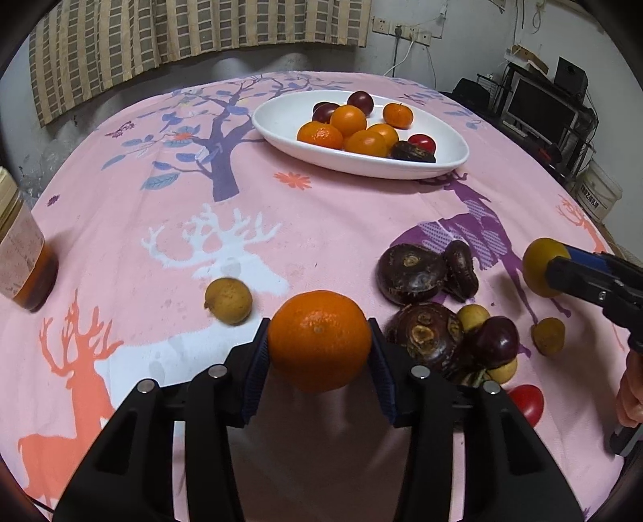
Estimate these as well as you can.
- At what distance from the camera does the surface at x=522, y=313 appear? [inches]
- I'd say 5.3in.
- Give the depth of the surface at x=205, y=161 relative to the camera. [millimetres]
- Looks like 225mm.
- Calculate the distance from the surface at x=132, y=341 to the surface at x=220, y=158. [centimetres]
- 19.4cm
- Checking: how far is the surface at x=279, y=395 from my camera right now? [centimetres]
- 10.6cm.
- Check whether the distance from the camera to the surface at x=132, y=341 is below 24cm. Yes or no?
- Yes
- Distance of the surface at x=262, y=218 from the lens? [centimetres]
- Looks like 17.4cm.
